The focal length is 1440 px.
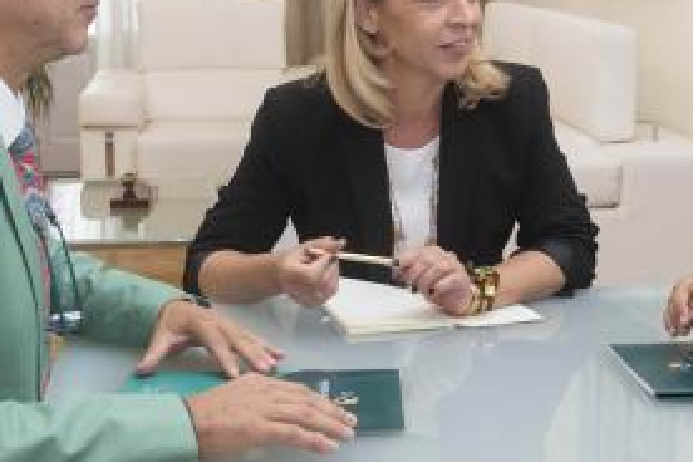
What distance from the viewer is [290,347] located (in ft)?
5.83

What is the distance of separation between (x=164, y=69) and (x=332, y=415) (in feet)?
18.2

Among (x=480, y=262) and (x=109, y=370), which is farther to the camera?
(x=480, y=262)

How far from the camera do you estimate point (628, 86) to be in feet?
14.2

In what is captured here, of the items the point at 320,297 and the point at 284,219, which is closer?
the point at 320,297

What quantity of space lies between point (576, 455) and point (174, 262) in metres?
4.33

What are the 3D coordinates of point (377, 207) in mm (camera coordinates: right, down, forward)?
(50, -38, 2276)

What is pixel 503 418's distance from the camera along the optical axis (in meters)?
1.47

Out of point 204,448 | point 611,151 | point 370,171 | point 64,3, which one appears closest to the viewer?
point 204,448

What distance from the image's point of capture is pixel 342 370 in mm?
1645

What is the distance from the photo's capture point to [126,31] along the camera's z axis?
747 centimetres

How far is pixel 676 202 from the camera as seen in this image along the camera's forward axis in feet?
14.0

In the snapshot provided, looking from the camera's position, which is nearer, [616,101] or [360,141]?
[360,141]

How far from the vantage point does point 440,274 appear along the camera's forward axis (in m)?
1.84

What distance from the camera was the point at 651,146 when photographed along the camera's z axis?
437 cm

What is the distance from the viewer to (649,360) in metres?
1.61

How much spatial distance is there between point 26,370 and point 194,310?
0.97ft

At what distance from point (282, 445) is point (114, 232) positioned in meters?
2.72

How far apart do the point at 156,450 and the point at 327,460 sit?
17 cm

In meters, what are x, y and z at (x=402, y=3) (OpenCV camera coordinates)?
(0.09, -0.36, 2.27)

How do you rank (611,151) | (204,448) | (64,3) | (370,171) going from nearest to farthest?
(204,448) < (64,3) < (370,171) < (611,151)

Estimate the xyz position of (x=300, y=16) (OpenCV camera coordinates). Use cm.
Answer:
(-24, -113, 754)

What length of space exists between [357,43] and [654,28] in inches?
120
